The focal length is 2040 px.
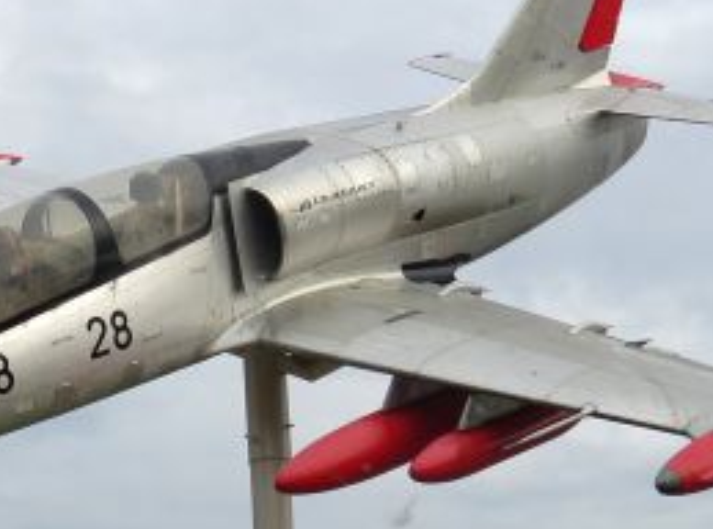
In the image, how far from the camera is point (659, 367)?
1634cm

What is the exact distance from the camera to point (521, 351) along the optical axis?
54.1 ft

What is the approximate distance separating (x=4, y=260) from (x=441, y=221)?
4929mm

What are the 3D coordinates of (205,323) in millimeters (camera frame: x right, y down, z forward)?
(-1237, 484, 16672)

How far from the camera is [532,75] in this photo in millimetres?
21444

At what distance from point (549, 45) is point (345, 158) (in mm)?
4364

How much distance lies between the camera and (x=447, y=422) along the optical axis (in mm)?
16235

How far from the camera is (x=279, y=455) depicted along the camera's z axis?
58.8 feet

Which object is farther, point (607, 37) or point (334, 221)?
point (607, 37)

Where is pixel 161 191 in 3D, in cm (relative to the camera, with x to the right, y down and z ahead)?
(-160, -60, 1671)

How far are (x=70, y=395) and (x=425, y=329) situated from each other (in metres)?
3.05

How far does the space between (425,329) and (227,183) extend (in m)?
2.09

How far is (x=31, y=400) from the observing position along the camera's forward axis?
50.5ft

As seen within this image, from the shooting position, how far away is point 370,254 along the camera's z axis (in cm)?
1806

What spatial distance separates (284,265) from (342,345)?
1.00 metres

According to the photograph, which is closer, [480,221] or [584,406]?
[584,406]

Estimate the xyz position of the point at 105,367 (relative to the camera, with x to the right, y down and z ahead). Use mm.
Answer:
(-1959, 809, 15914)

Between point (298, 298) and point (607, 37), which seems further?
point (607, 37)

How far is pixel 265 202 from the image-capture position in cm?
1702

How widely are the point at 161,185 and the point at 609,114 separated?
619 cm

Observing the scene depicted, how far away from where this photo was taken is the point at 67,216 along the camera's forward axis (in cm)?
1597
